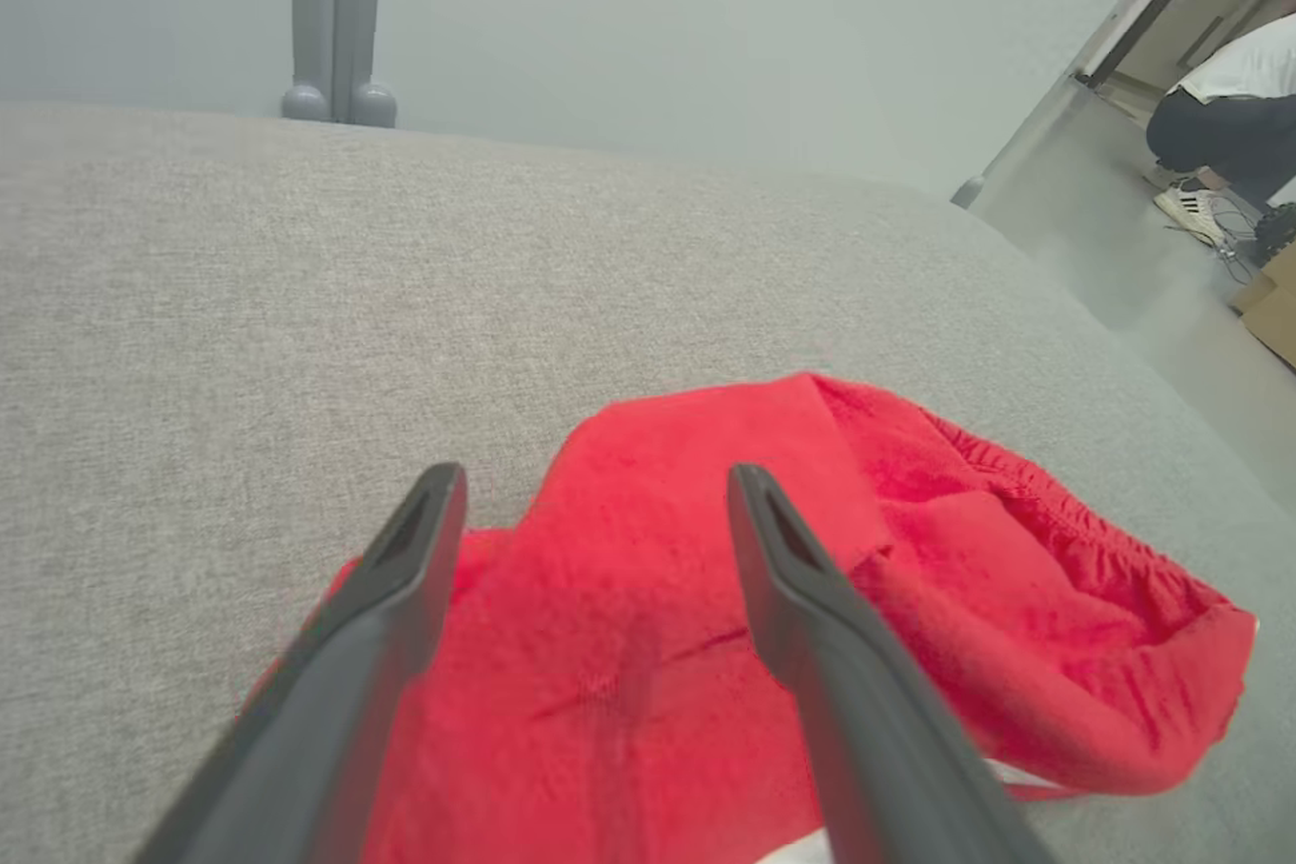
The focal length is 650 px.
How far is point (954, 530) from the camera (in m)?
0.185
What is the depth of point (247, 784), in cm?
5.8
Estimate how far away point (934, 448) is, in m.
0.210
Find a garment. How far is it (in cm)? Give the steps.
Location: (1249, 138)
Endpoints: (1244, 197), (1249, 97)
Apparent size = sqrt((1249 - 1244)^2 + (197 - 97)^2) = 100 px
True size ≈ 37.1 cm
Distance from the camera = focal length * true size / apparent size = 650 * 37.1 / 100 = 241.2 cm
